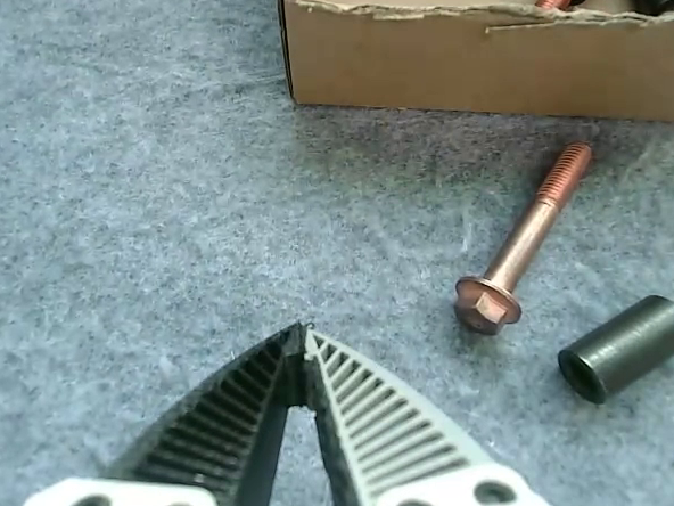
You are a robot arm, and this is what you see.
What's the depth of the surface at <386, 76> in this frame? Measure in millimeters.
162 millimeters
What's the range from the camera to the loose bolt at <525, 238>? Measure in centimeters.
15.6 centimeters
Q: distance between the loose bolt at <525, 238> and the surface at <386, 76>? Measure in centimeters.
6.6 centimeters
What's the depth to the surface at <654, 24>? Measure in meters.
0.134 meters
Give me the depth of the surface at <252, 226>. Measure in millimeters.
167 millimeters
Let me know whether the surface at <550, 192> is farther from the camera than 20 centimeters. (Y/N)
N
